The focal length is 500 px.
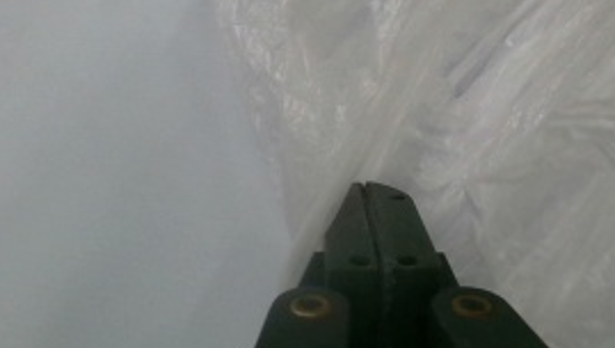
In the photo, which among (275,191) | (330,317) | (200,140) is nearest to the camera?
(330,317)

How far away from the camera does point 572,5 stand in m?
0.13

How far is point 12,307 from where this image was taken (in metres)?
0.12

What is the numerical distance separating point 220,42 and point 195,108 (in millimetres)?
20

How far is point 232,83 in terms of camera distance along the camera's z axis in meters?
0.13

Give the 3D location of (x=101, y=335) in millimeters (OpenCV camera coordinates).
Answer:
(-50, 39, 118)

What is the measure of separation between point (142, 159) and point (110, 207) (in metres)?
0.01

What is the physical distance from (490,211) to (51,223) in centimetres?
11.0

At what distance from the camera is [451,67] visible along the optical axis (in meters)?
0.13

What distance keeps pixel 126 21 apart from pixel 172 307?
87 millimetres

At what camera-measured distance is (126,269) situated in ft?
0.41

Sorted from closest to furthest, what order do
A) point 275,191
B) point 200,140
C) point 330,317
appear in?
point 330,317 → point 275,191 → point 200,140

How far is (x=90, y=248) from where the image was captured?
0.417 ft

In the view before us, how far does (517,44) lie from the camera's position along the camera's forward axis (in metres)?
0.13

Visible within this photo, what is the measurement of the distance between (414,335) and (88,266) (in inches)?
3.43

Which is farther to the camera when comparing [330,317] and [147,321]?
[147,321]

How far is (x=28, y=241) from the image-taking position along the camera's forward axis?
5.13 inches

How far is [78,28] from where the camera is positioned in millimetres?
154

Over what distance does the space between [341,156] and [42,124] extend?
0.09m

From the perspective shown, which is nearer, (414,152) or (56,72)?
(414,152)

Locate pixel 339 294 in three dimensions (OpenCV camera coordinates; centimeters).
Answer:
(0.5, 1.8, 7.4)

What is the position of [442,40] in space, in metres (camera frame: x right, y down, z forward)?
(0.037, -0.036, 0.136)

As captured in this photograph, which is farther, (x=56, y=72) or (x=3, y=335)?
(x=56, y=72)
